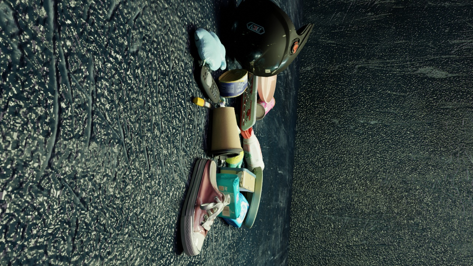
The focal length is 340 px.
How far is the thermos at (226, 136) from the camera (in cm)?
94.8
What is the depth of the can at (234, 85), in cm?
102.0
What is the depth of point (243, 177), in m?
1.06
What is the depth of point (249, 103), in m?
1.16
